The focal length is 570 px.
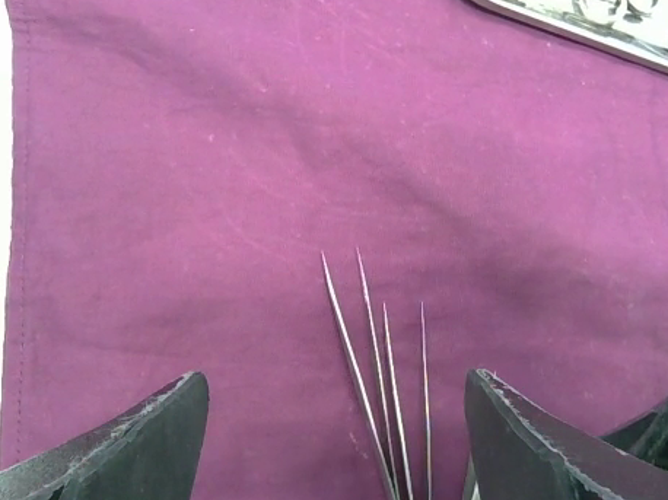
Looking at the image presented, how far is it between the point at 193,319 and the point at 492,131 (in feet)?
0.544

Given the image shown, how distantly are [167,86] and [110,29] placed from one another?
0.108 ft

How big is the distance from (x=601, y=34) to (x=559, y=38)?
0.026m

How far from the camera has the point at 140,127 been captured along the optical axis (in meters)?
0.241

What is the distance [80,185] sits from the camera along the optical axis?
23.0 centimetres

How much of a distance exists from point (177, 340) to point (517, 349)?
0.486 feet

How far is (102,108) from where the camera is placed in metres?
0.240

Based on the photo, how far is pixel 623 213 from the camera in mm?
283

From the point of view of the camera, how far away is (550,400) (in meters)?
0.251

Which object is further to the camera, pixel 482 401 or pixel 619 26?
pixel 619 26

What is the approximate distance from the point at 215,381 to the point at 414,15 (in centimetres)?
19.8

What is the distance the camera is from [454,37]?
287 millimetres

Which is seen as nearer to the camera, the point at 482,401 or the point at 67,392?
the point at 482,401

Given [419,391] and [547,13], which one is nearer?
[419,391]

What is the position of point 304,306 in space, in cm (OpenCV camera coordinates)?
(-1.2, 2.4, 23.7)

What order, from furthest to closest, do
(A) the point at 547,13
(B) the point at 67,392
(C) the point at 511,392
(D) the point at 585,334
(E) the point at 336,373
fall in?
(A) the point at 547,13, (D) the point at 585,334, (E) the point at 336,373, (B) the point at 67,392, (C) the point at 511,392

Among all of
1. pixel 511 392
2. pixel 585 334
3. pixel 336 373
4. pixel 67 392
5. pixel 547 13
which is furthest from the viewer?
pixel 547 13

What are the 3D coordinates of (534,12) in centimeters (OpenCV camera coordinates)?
(10.5, -12.4, 29.8)

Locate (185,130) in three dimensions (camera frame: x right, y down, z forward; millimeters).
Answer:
(-62, -50, 245)

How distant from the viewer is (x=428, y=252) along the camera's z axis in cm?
25.5

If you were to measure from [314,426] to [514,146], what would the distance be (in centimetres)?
16.4

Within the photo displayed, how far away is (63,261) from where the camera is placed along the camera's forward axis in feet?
0.727

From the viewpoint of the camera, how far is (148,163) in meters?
0.238
